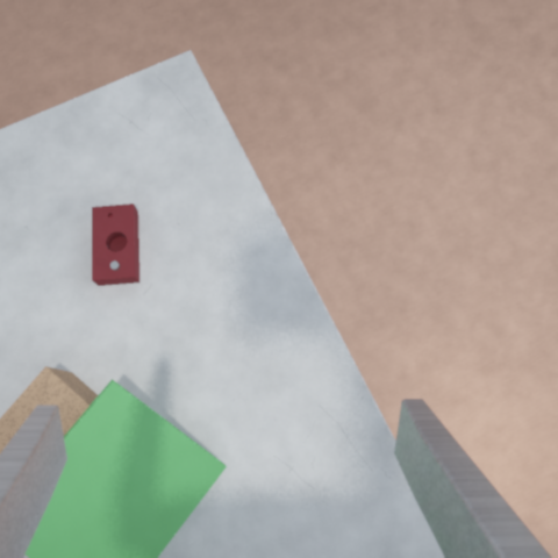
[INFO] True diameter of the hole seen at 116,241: 0.021m
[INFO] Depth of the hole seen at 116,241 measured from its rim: 0.014m
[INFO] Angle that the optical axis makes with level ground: 75 deg
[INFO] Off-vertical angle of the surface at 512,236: 90 deg
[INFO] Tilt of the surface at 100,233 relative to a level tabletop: 1 deg
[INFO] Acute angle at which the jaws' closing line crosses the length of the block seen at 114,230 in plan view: 87 deg
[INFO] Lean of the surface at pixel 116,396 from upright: 59 deg
